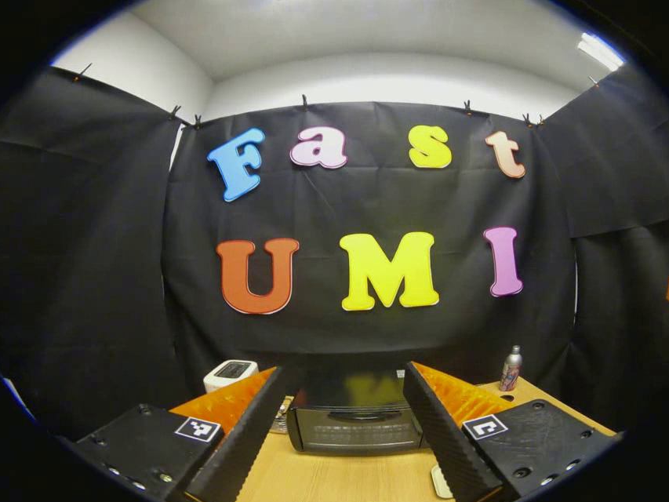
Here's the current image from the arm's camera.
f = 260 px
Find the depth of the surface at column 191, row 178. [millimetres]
Approximately 929 millimetres
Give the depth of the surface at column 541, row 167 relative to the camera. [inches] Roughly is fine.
Approximately 33 inches
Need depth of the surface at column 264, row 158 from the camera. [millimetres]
Approximately 957 millimetres
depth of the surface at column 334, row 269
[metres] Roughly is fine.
Approximately 0.85 metres
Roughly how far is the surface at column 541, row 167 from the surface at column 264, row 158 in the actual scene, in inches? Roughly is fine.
Approximately 50 inches
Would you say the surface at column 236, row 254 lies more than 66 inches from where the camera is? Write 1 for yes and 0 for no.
0
